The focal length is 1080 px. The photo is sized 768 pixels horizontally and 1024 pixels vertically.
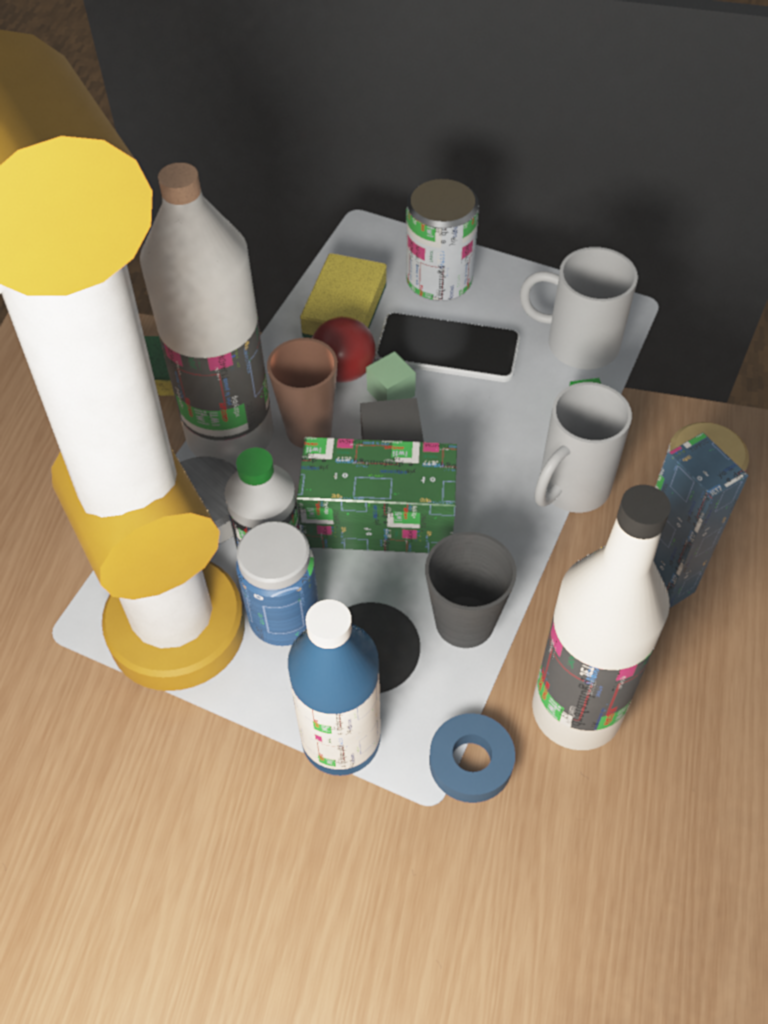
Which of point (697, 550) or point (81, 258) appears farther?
point (697, 550)

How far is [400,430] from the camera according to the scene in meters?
1.009

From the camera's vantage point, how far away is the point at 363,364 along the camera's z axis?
1.077m

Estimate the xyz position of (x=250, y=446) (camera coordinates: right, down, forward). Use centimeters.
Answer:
(-12.9, -6.3, 104.3)

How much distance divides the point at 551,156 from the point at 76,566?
73.9 centimetres

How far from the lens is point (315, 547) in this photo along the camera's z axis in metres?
0.999

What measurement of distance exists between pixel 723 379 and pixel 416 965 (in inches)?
39.78

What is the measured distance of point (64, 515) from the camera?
1.027 meters

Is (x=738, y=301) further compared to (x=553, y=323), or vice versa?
(x=738, y=301)

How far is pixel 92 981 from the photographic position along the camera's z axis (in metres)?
0.793

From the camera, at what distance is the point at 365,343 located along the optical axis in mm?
1072

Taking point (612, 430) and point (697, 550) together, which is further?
point (612, 430)

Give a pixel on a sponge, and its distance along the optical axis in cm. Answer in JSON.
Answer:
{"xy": [344, 292], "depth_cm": 114.4}

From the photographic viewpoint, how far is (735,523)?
1.015 m

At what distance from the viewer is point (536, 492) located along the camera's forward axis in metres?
0.963

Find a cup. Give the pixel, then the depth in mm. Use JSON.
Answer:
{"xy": [304, 372], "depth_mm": 1045}

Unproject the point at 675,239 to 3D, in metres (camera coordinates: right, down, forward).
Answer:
(0.365, -0.341, 1.350)

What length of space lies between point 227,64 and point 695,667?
878 mm

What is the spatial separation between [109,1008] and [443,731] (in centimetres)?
32.1
